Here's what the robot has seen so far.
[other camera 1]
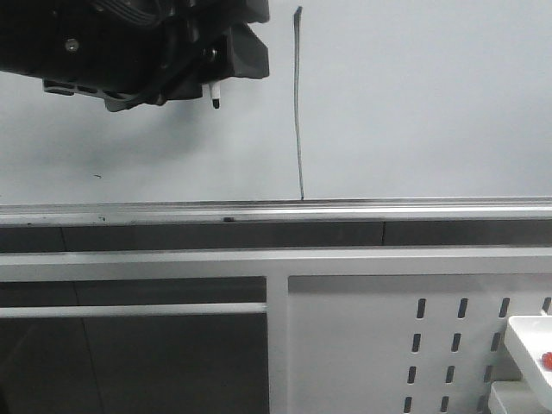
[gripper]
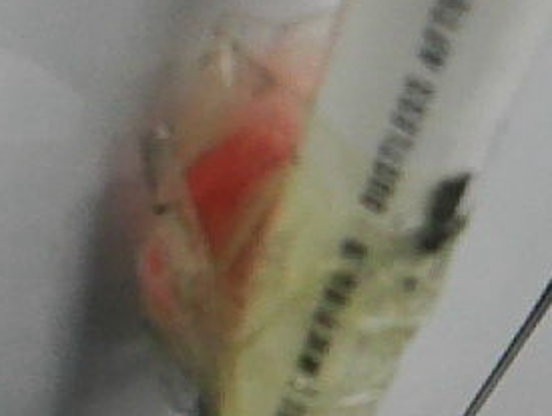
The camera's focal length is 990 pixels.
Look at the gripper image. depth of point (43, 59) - 8 centimetres.
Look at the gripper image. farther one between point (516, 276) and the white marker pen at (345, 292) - Point (516, 276).
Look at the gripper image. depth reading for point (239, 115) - 9 centimetres.
